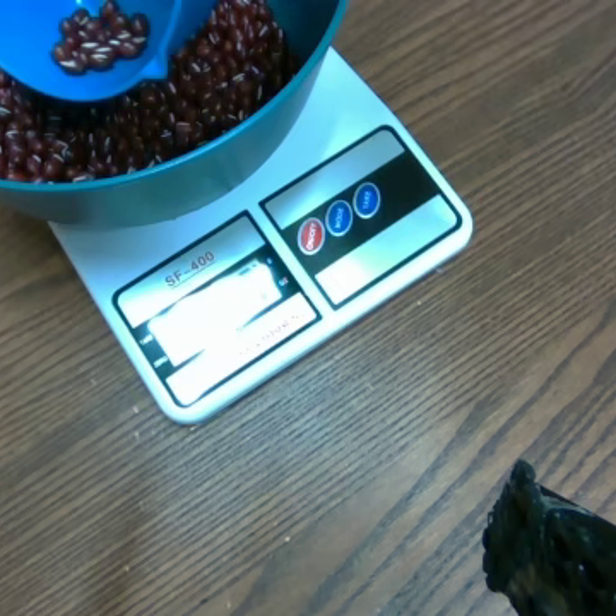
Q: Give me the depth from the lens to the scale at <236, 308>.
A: 22.7 cm.
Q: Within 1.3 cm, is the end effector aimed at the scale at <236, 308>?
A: No.
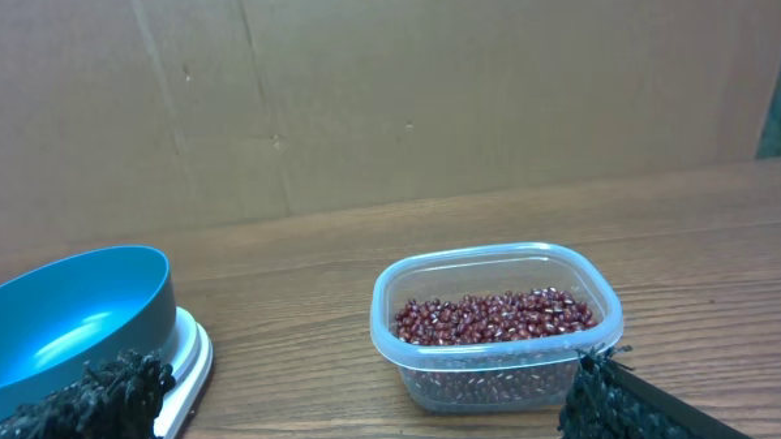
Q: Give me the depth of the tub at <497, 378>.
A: 25.9 cm.
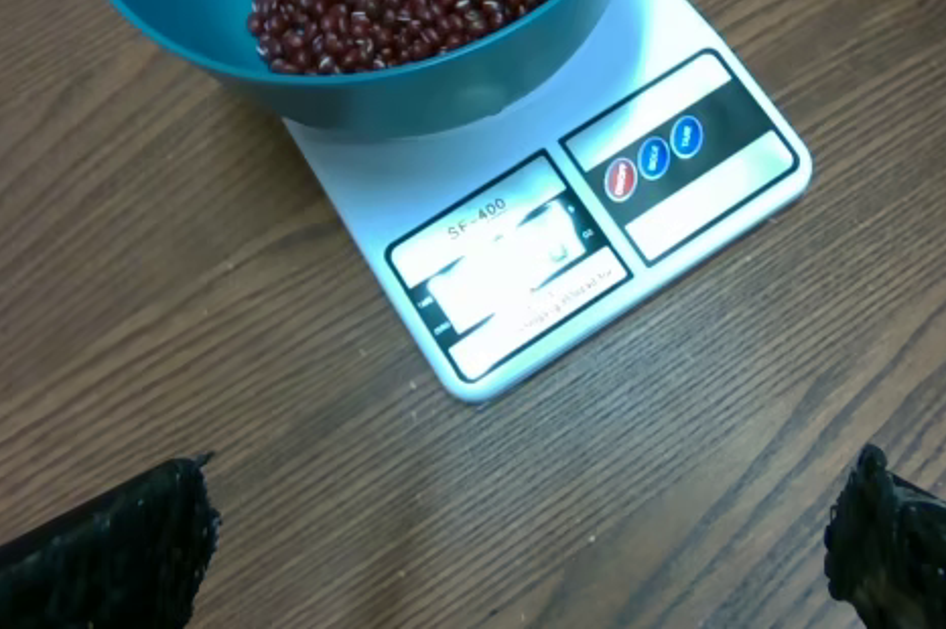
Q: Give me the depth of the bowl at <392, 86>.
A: 15.9 cm.
